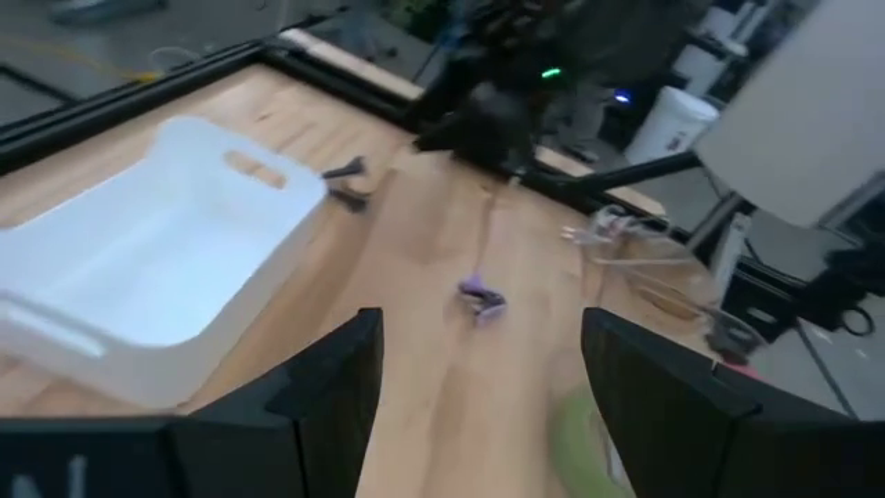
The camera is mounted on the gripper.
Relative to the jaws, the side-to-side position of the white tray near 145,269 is 9.4 inches to the left.
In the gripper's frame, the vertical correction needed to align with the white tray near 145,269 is 2.8 inches down.
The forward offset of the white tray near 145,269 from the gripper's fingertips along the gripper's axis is 8.5 inches.
